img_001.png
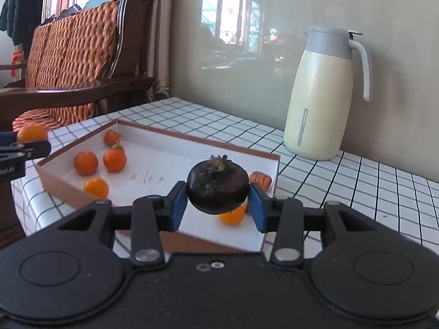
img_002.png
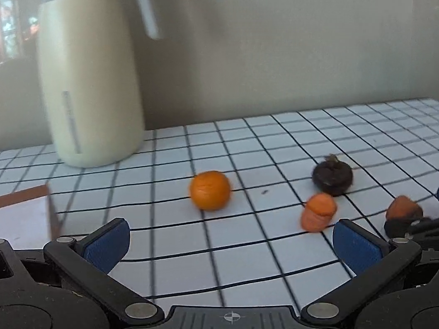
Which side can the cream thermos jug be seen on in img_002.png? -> left
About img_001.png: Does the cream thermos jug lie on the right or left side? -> right
